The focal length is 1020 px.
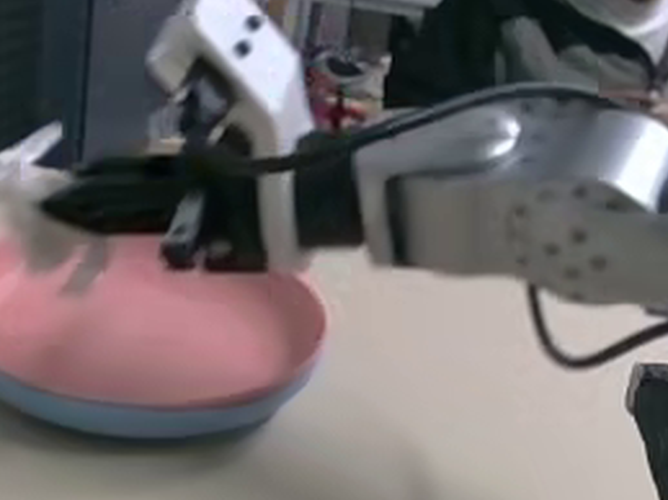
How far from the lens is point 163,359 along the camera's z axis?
494 millimetres

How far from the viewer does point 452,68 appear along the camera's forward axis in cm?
137.1

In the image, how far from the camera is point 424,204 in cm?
37.9

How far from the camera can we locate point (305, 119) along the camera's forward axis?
16.84 inches

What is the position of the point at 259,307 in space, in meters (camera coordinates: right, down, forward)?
(-0.041, 0.031, 0.547)

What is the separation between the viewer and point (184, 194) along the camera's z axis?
0.414m

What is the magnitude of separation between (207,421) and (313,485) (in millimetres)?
52

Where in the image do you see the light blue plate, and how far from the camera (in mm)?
(135,346), 503 mm

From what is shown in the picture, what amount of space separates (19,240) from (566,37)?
3.254 feet

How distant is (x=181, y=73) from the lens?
0.413m

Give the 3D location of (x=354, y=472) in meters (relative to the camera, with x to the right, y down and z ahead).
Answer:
(0.008, 0.097, 0.442)

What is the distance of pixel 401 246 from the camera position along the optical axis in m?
0.393

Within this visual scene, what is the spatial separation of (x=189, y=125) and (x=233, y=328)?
0.479 ft

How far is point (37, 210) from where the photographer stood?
1.436 feet
